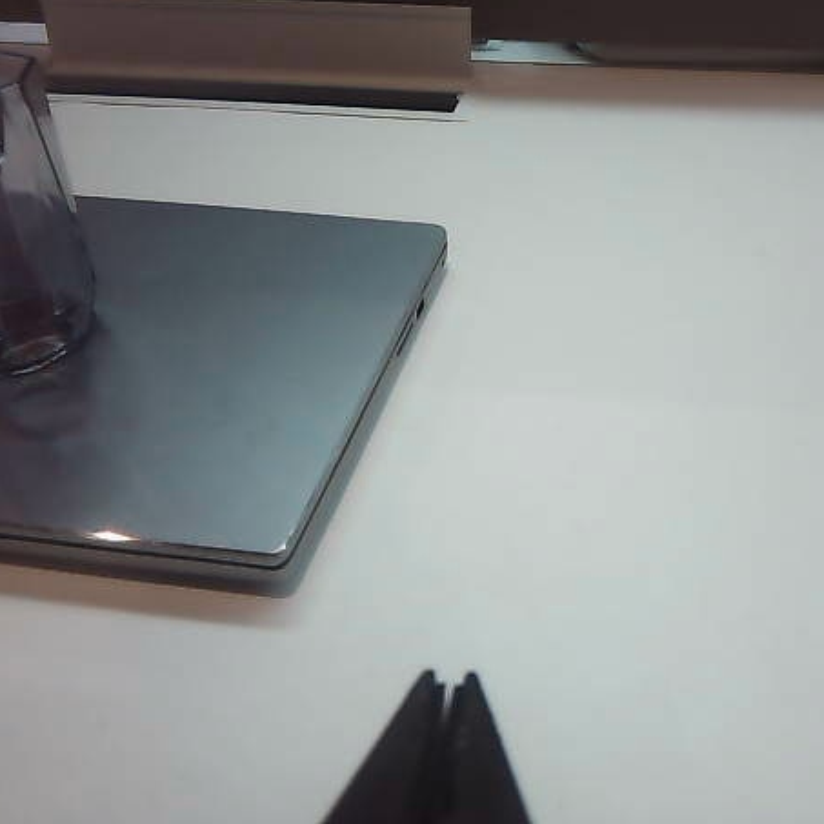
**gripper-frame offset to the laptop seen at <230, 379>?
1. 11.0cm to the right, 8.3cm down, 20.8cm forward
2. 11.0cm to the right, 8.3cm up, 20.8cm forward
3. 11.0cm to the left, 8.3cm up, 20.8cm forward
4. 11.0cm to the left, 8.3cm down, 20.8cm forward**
4.

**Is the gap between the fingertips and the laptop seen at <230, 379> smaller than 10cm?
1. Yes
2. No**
2.

